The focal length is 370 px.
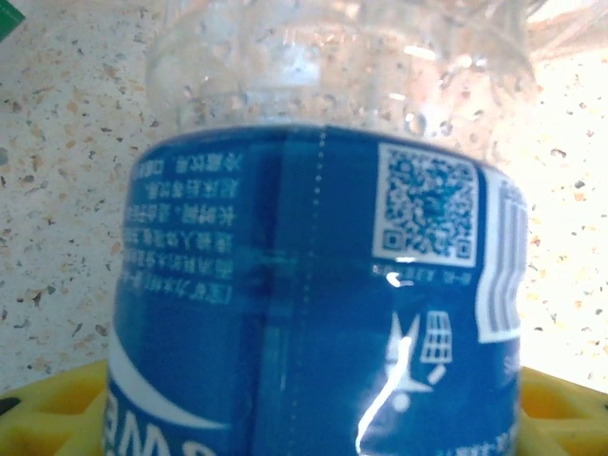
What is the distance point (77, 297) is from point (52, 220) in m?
0.02

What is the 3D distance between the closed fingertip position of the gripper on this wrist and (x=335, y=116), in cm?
6.6

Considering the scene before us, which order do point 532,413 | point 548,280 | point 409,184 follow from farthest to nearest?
point 548,280 > point 532,413 > point 409,184

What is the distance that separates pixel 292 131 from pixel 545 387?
0.07 meters

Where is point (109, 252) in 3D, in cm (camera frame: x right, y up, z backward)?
(-5.1, -0.7, -9.7)

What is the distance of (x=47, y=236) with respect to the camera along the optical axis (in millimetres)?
97

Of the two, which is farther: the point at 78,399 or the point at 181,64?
the point at 181,64

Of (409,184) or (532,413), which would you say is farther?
(532,413)

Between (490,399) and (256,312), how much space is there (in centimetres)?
3.6

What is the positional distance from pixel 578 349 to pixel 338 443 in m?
0.09

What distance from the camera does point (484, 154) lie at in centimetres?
10.3

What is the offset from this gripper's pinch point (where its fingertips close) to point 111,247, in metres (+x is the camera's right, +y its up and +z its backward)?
(-0.052, 0.029, -0.004)

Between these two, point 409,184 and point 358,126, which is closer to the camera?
point 409,184

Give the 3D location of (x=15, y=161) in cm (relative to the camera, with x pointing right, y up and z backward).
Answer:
(-7.8, 1.8, -9.8)

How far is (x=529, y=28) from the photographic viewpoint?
10.6cm

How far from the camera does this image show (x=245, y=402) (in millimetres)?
48

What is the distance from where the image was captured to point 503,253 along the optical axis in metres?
0.06

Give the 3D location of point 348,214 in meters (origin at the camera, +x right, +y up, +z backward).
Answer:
(0.006, 0.002, -0.049)

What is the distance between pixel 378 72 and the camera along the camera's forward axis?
104mm

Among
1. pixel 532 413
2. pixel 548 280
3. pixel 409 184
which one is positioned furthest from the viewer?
pixel 548 280

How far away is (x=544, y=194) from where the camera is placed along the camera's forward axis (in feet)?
0.34

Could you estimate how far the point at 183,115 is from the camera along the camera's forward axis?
101mm

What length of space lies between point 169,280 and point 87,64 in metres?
0.08

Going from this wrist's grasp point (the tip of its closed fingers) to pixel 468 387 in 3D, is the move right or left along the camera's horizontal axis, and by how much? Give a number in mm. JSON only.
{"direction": "right", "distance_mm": 22}

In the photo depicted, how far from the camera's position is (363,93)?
0.338 feet
